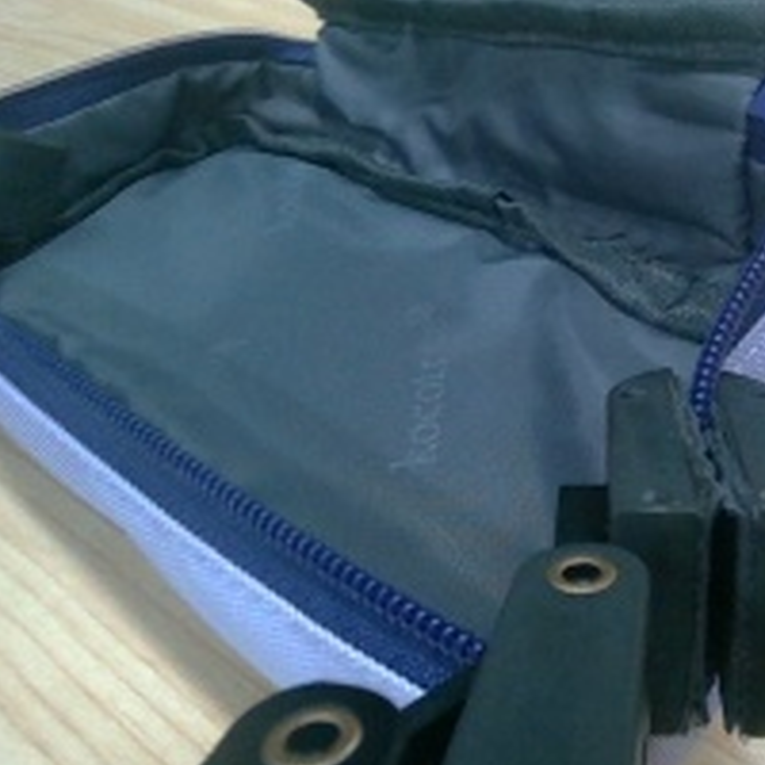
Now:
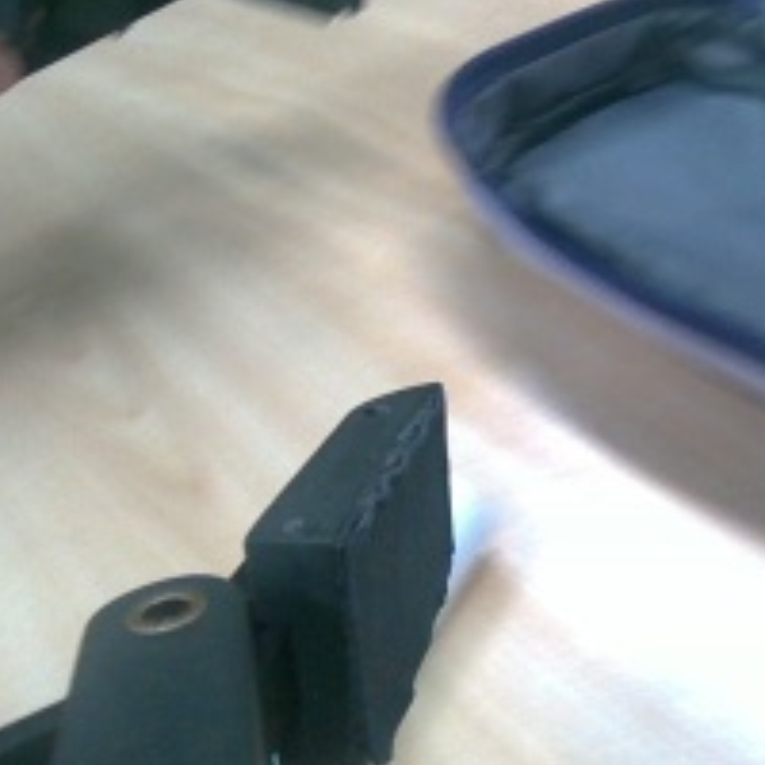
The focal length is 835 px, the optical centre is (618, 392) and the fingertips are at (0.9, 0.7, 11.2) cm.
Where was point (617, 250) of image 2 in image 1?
[87, 376]
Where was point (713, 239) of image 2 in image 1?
[203, 341]
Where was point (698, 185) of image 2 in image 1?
[207, 272]
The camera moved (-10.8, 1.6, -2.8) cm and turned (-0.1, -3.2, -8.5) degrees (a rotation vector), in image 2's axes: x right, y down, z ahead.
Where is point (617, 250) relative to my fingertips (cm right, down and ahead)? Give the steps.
In image 1: (87, 376)
Lens distortion: small
With the camera's turn undone = (87, 376) rotated by (0.1, 3.2, 8.5) degrees = (158, 303)
Shift in x = 158 - 617 = -459 px
Pixels from centre = 158 - 618 = -460 px
Depth = (focal length * move right - pixels from centre * move ahead) / shift = (835 * (-10.8) - (-460) * (-2.8)) / (-459) = (-9018 - 1288) / (-459) = -10306 / (-459) = 22.5 cm
Right of the camera = (x - centre x) * depth / focal length = (617 - 618) * 22.5 / 835 = 0.0 cm
Down from the camera = (y - centre y) * depth / focal length = (250 - 392) * 22.5 / 835 = -3.8 cm
From the fingertips = (right, down, depth) - fingertips = (0.0, -3.8, 22.5) - (0.9, 0.7, 11.2) = (-0.9, -4.5, 11.3) cm
Between the fingers? no
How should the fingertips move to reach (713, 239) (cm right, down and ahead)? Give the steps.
In image 1: (203, 341)
Lens distortion: small
With the camera's turn undone = (203, 341) rotated by (0.1, 3.2, 8.5) degrees = (271, 285)
Shift in x = 271 - 713 = -442 px
Pixels from centre = 271 - 618 = -347 px
Depth = (focal length * move right - pixels from centre * move ahead) / shift = (835 * (-10.8) - (-347) * (-2.8)) / (-442) = (-9018 - 971.6) / (-442) = -9989.6 / (-442) = 22.6 cm
Right of the camera = (x - centre x) * depth / focal length = (713 - 618) * 22.6 / 835 = 2.6 cm
Down from the camera = (y - centre y) * depth / focal length = (239 - 392) * 22.6 / 835 = -4.1 cm
From the fingertips = (right, down, depth) - fingertips = (2.6, -4.1, 22.6) - (0.9, 0.7, 11.2) = (1.7, -4.8, 11.4) cm
Between the fingers? no
